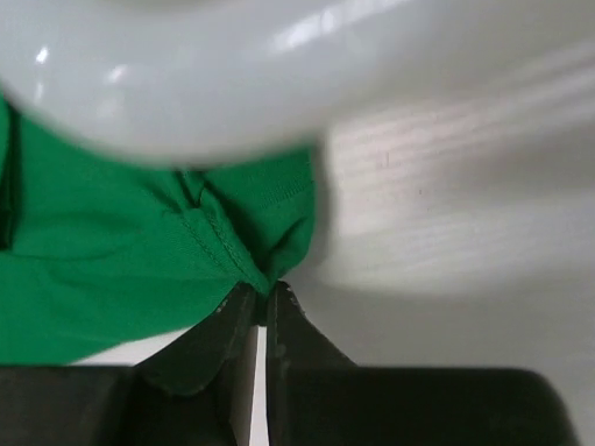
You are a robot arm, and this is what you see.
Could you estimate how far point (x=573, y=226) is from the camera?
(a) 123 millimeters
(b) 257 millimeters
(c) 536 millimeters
a
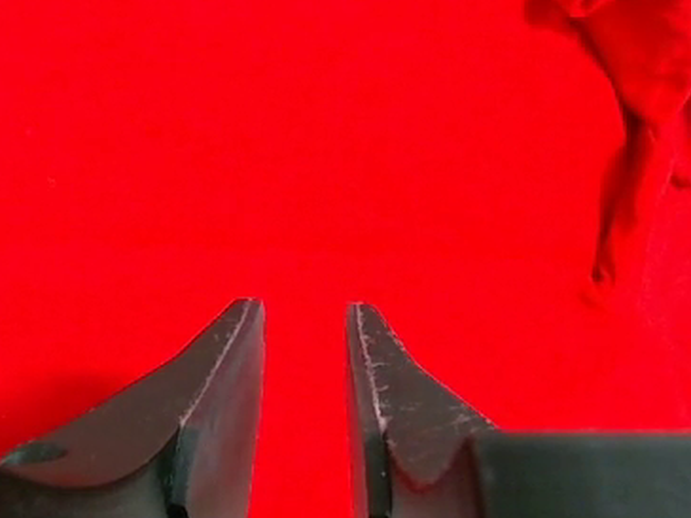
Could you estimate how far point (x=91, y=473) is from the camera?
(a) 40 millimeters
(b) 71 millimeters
b
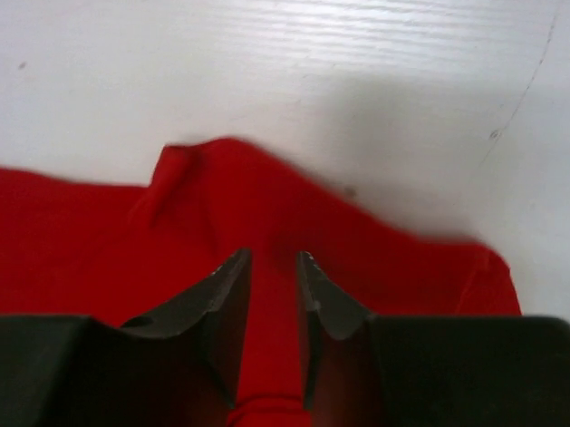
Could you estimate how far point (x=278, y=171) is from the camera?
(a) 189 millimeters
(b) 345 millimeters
a
